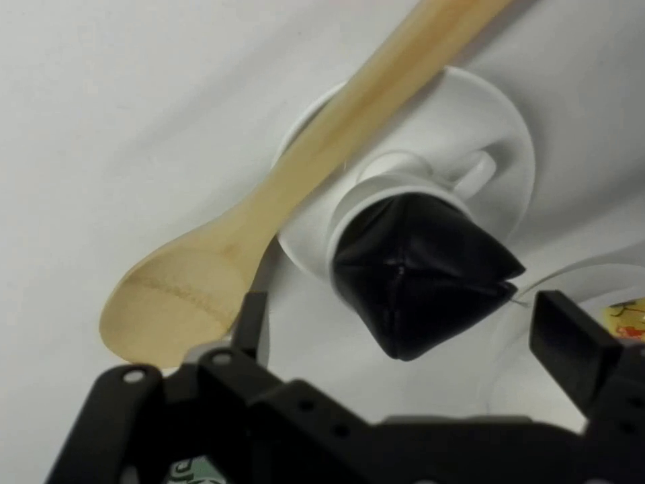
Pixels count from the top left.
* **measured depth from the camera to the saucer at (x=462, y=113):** 20.8 cm
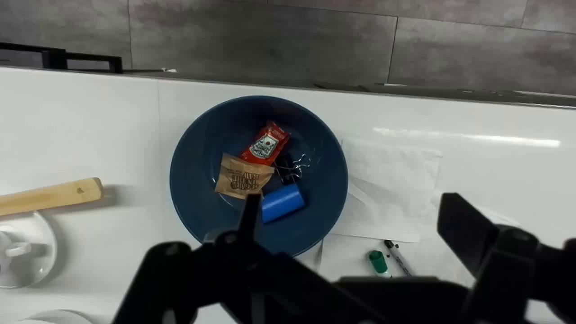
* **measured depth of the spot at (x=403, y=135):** 38.3 cm
